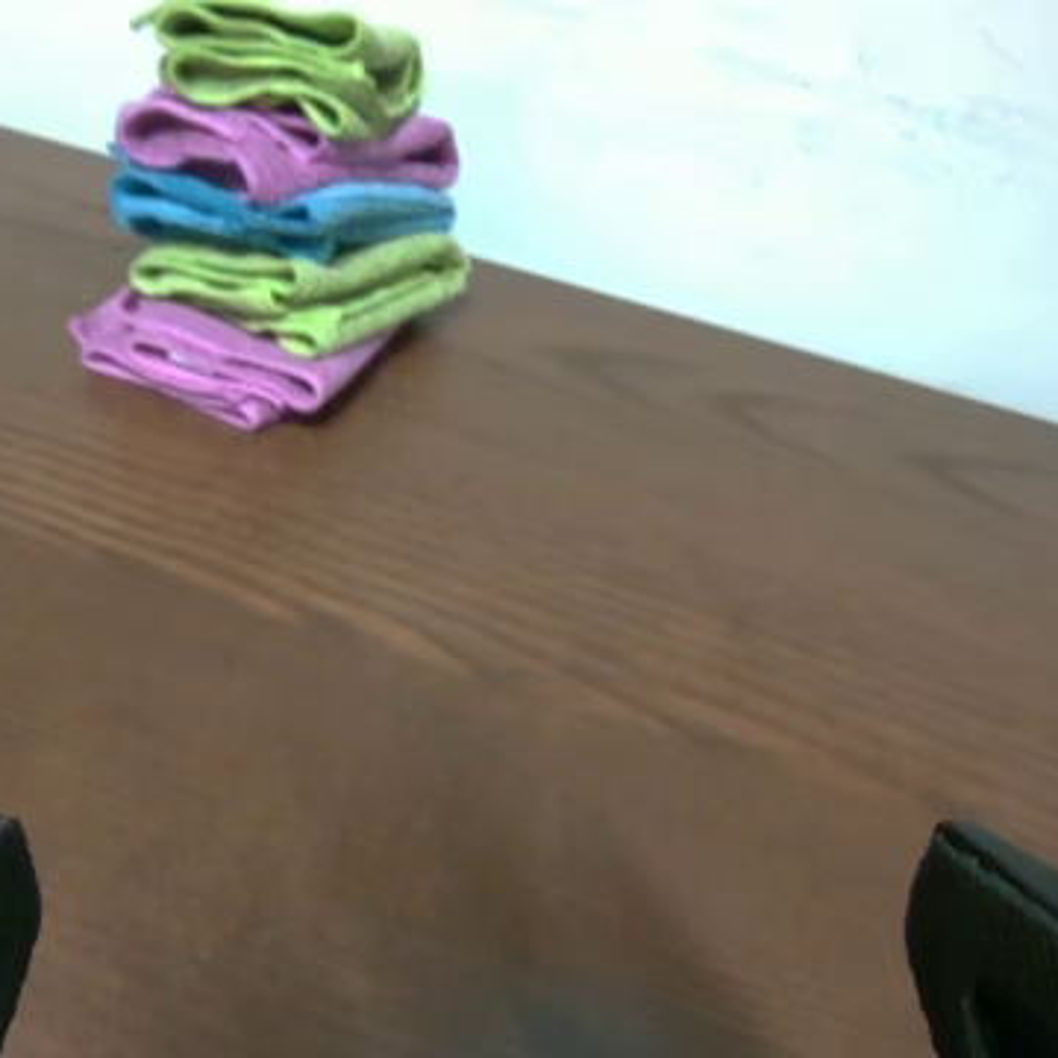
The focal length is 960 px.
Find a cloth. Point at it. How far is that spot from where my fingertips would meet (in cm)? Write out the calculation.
Where the fingertips would meet: at (456, 868), depth: about 9.5 cm
Cloth: at (304, 304), depth: about 42.2 cm
Forward = object depth - fingertip depth = 42.2 - 9.5 = 32.7 cm
Right of the fingertips: about -7.1 cm
Down from the fingertips: about -13.4 cm
Straight-line distance = sqrt(forward^2 + right^2 + down^2) = sqrt(32.7^2 + (-7.1)^2 + (-13.4)^2) = 36.0 cm
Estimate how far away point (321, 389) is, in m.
0.41
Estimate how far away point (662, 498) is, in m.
0.44
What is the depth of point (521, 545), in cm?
39.2
